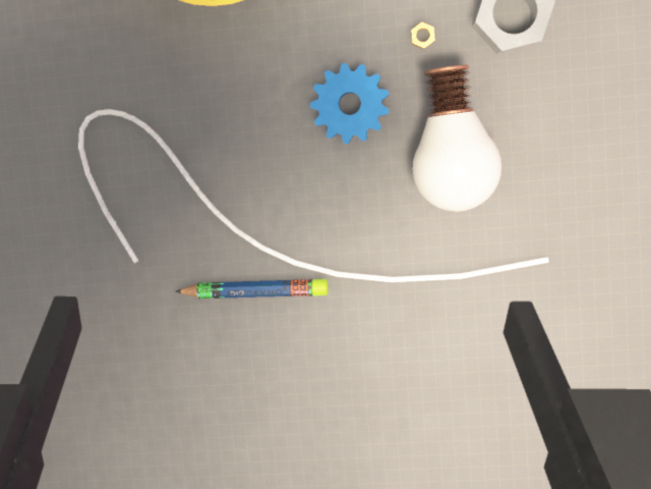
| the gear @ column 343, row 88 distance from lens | 46 cm. |
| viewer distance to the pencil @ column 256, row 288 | 48 cm. |
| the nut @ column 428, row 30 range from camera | 46 cm. |
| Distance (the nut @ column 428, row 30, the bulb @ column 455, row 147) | 8 cm. |
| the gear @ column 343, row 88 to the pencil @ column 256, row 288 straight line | 13 cm. |
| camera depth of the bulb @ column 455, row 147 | 43 cm. |
